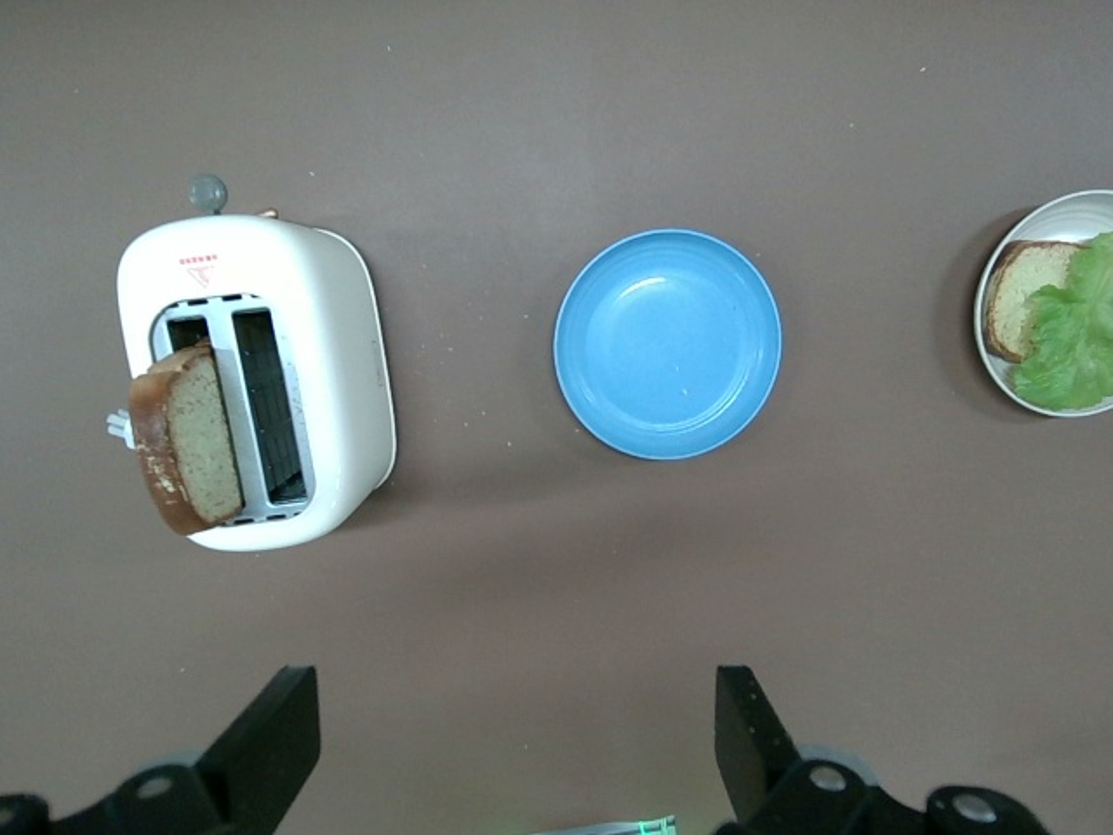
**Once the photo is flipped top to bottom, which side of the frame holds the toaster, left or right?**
Left

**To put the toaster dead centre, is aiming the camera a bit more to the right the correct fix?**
No

